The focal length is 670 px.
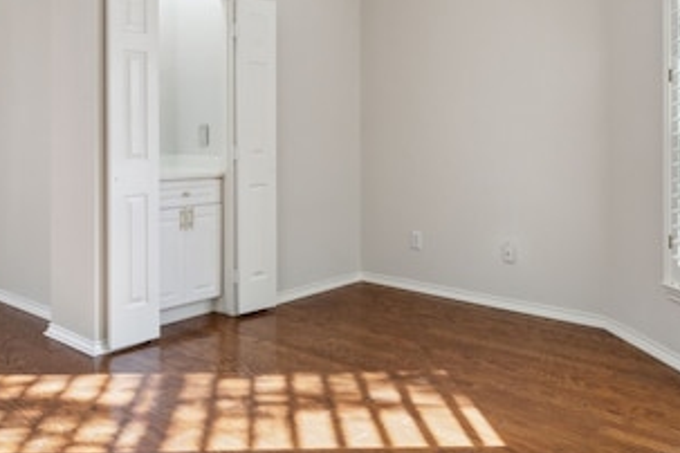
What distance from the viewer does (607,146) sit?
4.19 m

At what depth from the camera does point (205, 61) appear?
4.88 meters

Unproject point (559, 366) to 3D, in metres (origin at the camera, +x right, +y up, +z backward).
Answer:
(1.11, -0.69, -3.67)

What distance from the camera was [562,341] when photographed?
407cm

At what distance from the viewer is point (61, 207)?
12.4 feet

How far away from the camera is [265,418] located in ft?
9.76

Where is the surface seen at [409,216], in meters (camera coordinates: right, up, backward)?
(0.51, 0.10, -5.17)

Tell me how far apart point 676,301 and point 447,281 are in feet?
5.55

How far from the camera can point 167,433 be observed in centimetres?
280

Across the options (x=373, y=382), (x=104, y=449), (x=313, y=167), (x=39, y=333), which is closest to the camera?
(x=104, y=449)

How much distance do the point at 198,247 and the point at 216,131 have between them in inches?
40.0

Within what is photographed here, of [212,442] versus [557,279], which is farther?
[557,279]

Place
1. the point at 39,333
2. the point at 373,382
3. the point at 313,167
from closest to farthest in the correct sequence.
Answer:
the point at 373,382, the point at 39,333, the point at 313,167

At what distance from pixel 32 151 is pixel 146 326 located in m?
1.53

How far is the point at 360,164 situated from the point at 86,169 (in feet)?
7.80

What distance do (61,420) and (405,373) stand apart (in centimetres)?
162

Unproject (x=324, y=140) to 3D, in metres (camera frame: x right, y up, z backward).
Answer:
(-0.13, 0.67, -5.09)

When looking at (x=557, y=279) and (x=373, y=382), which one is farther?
(x=557, y=279)

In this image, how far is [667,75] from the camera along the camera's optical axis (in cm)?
347

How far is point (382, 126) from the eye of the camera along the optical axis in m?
5.21

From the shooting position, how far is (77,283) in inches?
148

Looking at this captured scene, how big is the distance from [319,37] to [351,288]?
1937 mm

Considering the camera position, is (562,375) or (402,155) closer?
(562,375)
